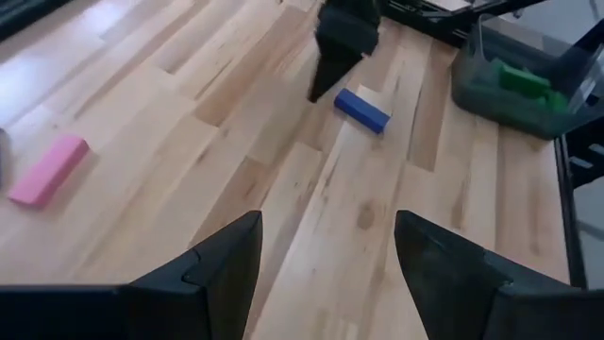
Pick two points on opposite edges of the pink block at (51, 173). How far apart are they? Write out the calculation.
Actual size ≈ 2.7 cm
Edge pixels: (39, 161), (61, 183)
Size in the image = √((61 − 39)² + (183 − 161)²) = 31 px
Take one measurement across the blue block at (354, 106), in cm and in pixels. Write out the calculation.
Actual size ≈ 7.4 cm
Edge pixels: (338, 95), (385, 126)
Size in the image = √((385 − 338)² + (126 − 95)²) = 56 px
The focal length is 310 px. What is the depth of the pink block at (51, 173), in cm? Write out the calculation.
Depth = focal length × actual size ÷ size in the image = 310 × 2.7 ÷ 31 = 27.0 cm
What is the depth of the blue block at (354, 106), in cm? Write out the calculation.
Depth = focal length × actual size ÷ size in the image = 310 × 7.4 ÷ 56 = 41.0 cm
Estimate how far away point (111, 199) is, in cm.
29.4
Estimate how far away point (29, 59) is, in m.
0.352
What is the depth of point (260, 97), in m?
0.399
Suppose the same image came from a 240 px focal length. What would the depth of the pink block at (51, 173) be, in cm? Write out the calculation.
Depth = focal length × actual size ÷ size in the image = 240 × 2.7 ÷ 31 = 20.9 cm
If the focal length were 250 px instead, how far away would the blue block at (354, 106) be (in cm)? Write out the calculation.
Depth = focal length × actual size ÷ size in the image = 250 × 7.4 ÷ 56 = 33.0 cm
